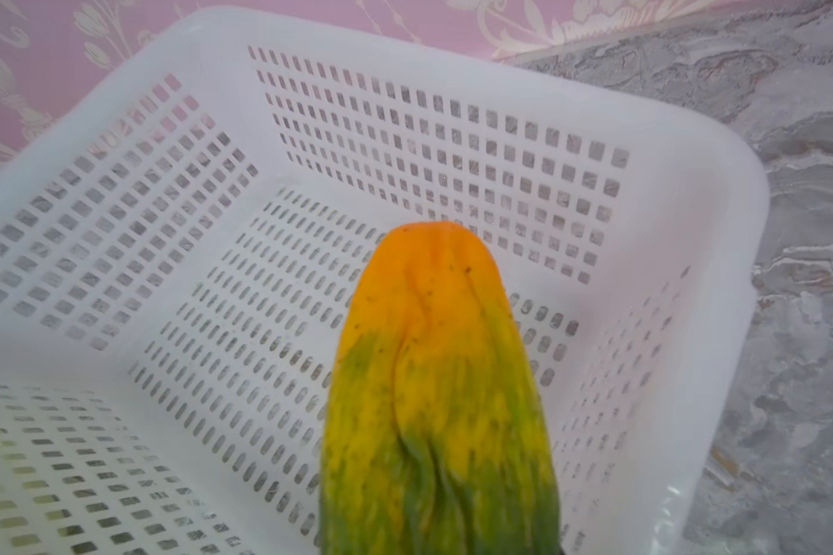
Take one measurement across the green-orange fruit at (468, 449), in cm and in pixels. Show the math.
Actual size: about 4.1 cm
Endpoints: (322, 449), (549, 449)
Size in pixels = 549 - 322 = 227 px
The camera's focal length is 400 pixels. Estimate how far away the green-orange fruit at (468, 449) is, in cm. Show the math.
Distance from the camera = focal length * actual size / size in pixels = 400 * 4.1 / 227 = 7.2 cm
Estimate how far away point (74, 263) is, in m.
0.235
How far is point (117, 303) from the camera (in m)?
0.255
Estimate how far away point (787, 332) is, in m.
0.214
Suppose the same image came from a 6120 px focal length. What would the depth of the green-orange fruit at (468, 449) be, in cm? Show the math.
Distance from the camera = focal length * actual size / size in pixels = 6120 * 4.1 / 227 = 110.5 cm
